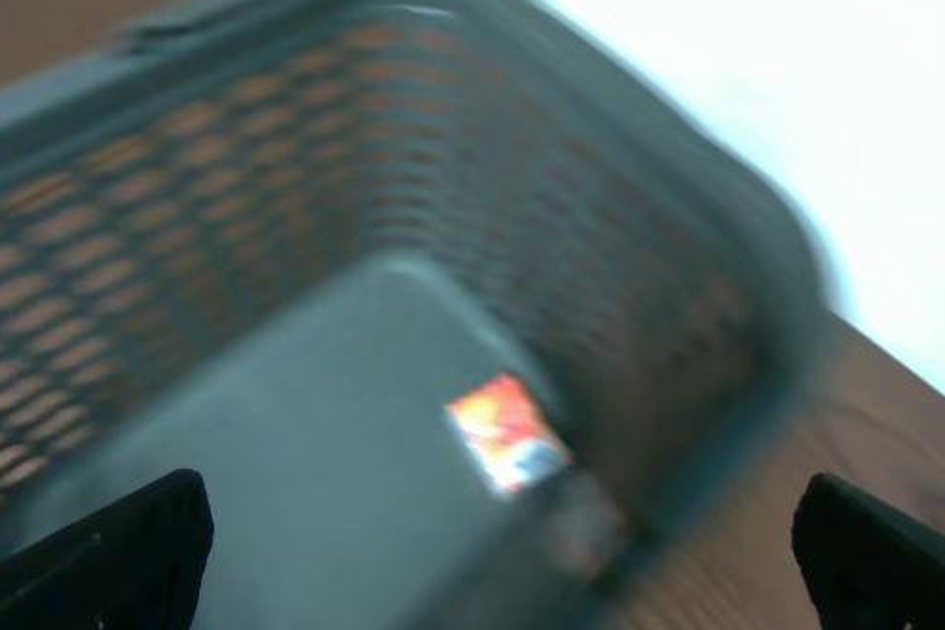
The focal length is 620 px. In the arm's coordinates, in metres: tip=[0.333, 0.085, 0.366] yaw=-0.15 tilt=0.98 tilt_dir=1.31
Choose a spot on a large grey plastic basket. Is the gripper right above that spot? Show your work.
Large grey plastic basket: at (350, 154)
Where the gripper would land: (406, 606)
Offset right in the picture ≈ -0.061 m
Offset up in the picture ≈ 0.248 m
Picture right, in the arm's axes = (cos(yaw), sin(yaw)) = (cos(-0.15), sin(-0.15)) = (0.989, -0.149)
Picture up, in the arm's axes = (-sin(yaw), cos(yaw)) = (0.149, 0.989)
Move = offset right × picture right + offset up × picture up = -0.061 × (0.989, -0.149) + 0.248 × (0.149, 0.989) = (-0.023, 0.254) m
New position = tip + move = (0.333, 0.085) + (-0.023, 0.254) = (0.310, 0.339) m
Distance to move = √((-0.023)² + 0.254²) = 0.255 m
Lined up (within 0.02 m)? 0.255 ≥ 0.02, so no
